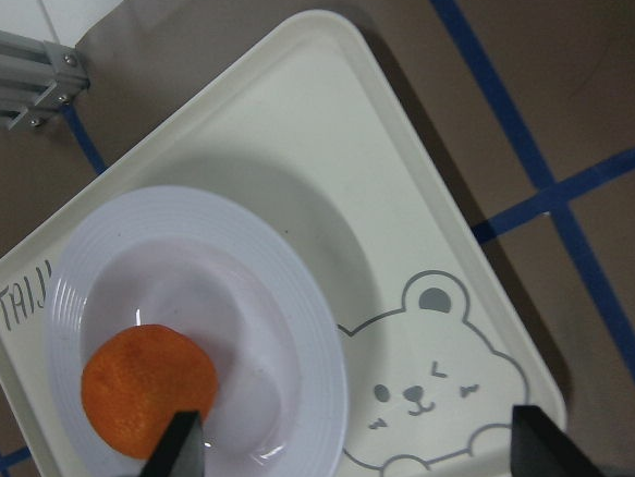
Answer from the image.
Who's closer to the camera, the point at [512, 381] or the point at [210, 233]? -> The point at [512, 381].
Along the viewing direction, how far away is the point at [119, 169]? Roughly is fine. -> ~333 millimeters.
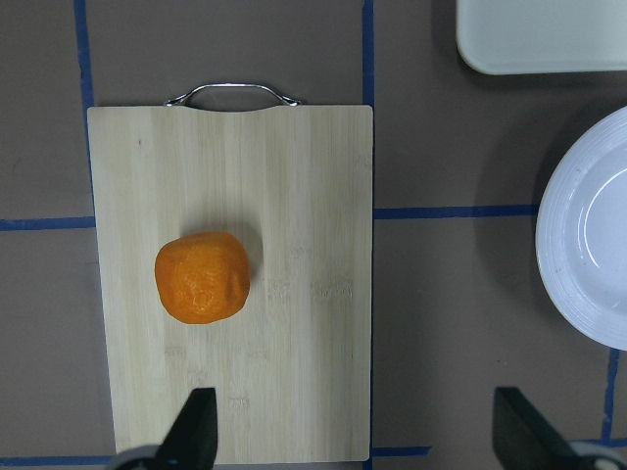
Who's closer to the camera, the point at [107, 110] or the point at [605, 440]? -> The point at [107, 110].
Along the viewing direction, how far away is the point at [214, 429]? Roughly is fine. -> ~145 millimeters.
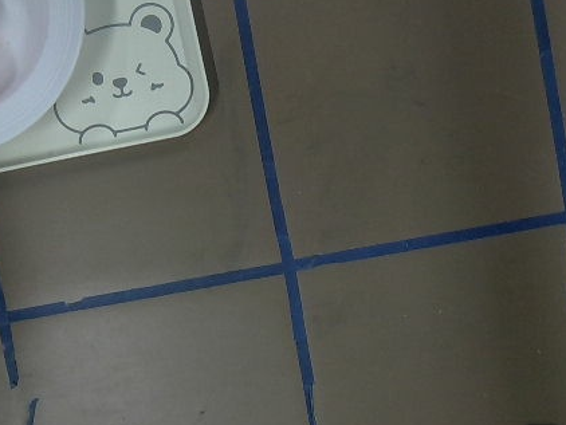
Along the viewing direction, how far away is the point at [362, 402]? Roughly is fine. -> ~529 millimeters.
